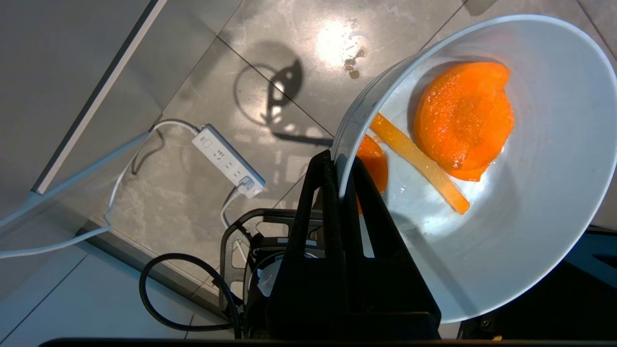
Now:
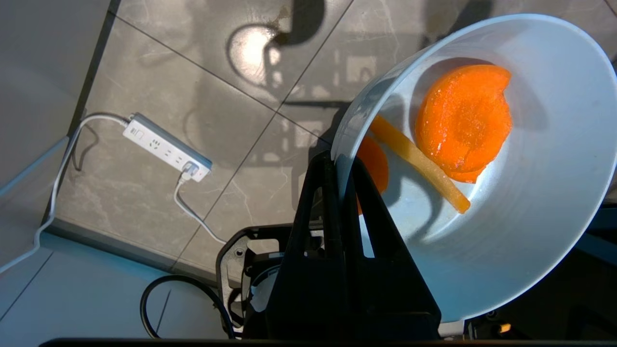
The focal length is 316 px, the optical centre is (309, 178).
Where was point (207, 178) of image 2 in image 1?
[258, 196]
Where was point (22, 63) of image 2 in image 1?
[177, 40]
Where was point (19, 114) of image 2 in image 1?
[148, 87]
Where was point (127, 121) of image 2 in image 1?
[198, 130]
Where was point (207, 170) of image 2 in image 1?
[261, 188]
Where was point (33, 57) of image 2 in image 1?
[182, 38]
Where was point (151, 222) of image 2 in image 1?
[187, 238]
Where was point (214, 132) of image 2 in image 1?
[274, 152]
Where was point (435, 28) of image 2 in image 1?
hidden
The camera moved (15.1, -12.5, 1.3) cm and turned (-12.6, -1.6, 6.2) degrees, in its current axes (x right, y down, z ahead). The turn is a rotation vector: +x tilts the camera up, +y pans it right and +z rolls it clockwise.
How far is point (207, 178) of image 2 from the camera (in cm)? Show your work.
In image 1: (258, 196)
Lens distortion: small
Corrected for the turn = (258, 196) rotated by (12.6, 1.6, -6.2) degrees = (265, 131)
Parallax in x = 265 - 207 = 58 px
Pixels from centre = 265 - 309 = -44 px
Depth = (focal length * move right - pixels from centre * move ahead) / parallax = (316 * 15.1 - (-44) * 1.3) / 58 = (4771.6 - (-57.2)) / 58 = 4828.8 / 58 = 83.3 cm
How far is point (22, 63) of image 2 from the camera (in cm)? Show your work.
In image 1: (177, 40)
Lens distortion: small
Corrected for the turn = (177, 40) rotated by (12.6, 1.6, -6.2) degrees = (151, -33)
Parallax in x = 151 - 22 = 129 px
Pixels from centre = 151 - 309 = -158 px
Depth = (focal length * move right - pixels from centre * move ahead) / parallax = (316 * 15.1 - (-158) * 1.3) / 129 = (4771.6 - (-205.4)) / 129 = 4977 / 129 = 38.6 cm
